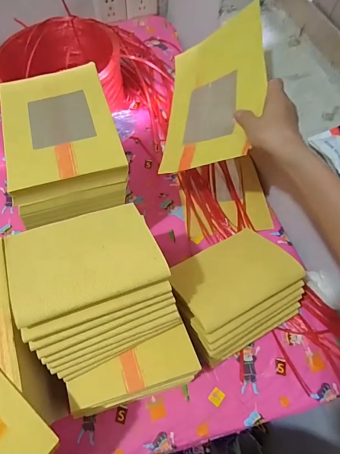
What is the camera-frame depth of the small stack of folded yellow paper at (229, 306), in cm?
43.9
